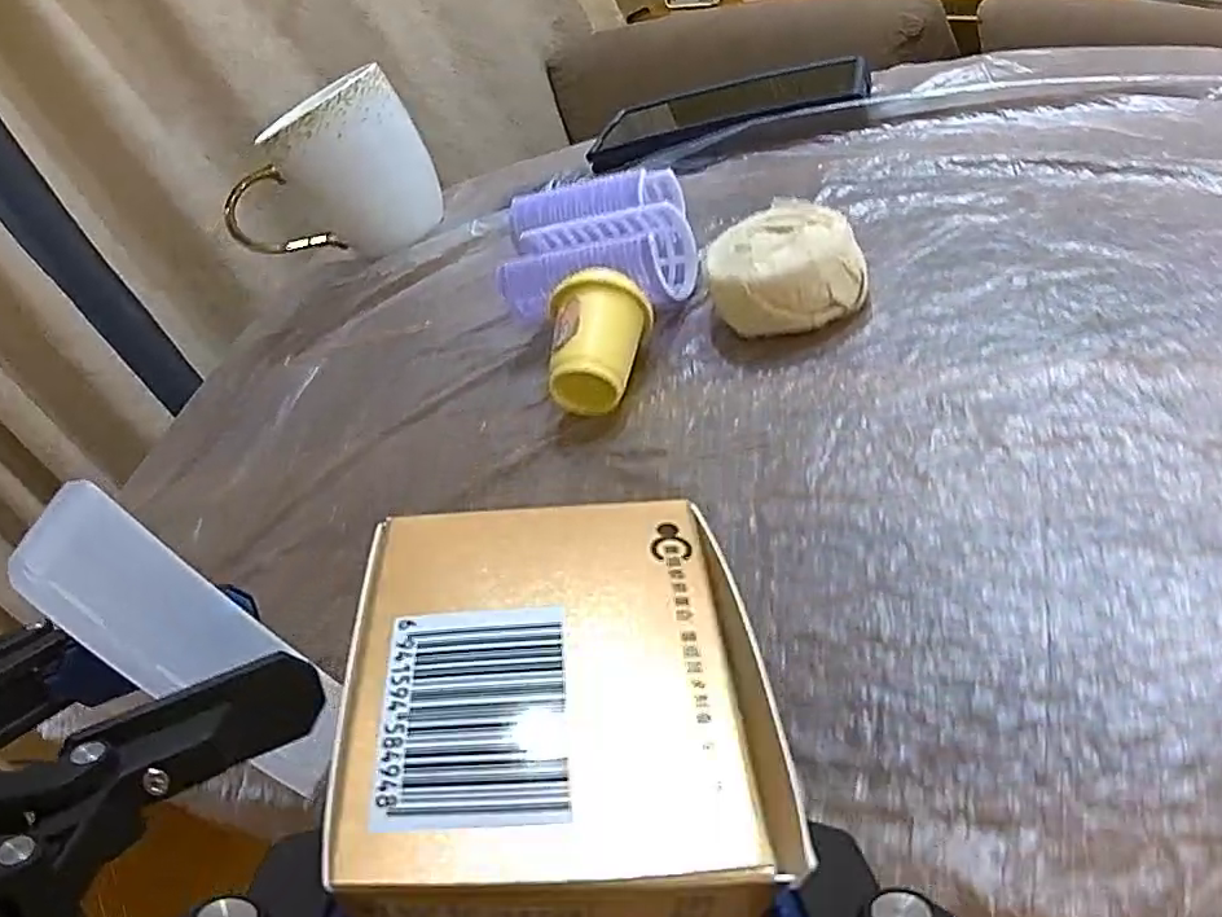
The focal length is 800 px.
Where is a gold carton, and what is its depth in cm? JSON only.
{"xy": [563, 816], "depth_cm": 7.3}
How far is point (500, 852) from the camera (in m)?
0.072
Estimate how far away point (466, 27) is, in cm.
131.6
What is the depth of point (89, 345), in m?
1.141
